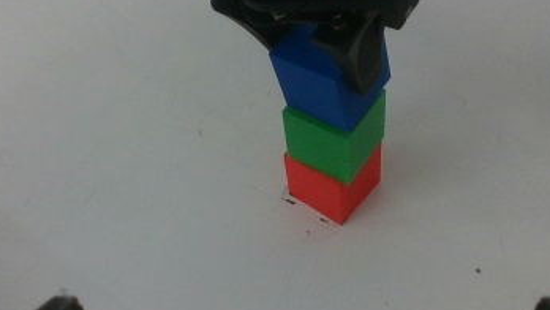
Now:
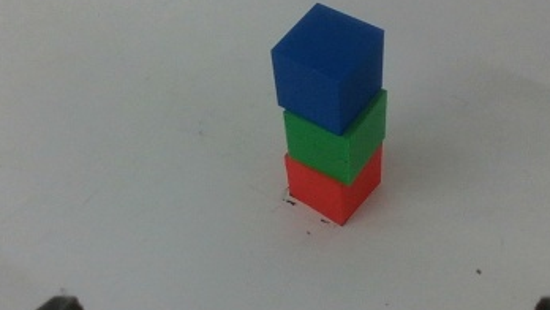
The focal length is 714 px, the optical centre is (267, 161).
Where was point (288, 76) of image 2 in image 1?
[287, 76]
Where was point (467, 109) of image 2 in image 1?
[466, 109]
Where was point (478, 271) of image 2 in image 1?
[477, 270]
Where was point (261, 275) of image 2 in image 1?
[261, 275]
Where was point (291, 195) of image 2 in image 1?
[290, 194]
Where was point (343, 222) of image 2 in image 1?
[342, 221]
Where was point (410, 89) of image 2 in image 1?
[409, 88]
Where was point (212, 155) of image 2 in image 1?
[212, 155]
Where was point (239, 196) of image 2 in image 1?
[239, 196]
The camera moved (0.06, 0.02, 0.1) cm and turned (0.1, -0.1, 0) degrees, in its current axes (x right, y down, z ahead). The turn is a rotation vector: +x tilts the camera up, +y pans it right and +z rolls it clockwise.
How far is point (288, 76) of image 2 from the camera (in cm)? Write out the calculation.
Same point in image 1: (287, 76)
Lens distortion: small
With the camera's turn undone = (287, 76) rotated by (-0.1, 0.1, 0) degrees = (288, 77)
Shift in y = 77 - 76 = 1 px, too small to triangulate
Estimated depth ~ 43.0 cm
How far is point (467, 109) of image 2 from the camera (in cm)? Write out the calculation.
Same point in image 1: (466, 109)
Lens distortion: small
With the camera's turn undone = (466, 109) rotated by (-0.1, 0.1, 0) degrees = (467, 110)
Shift in y = 110 - 109 = 1 px, too small to triangulate
Estimated depth ~ 57.2 cm
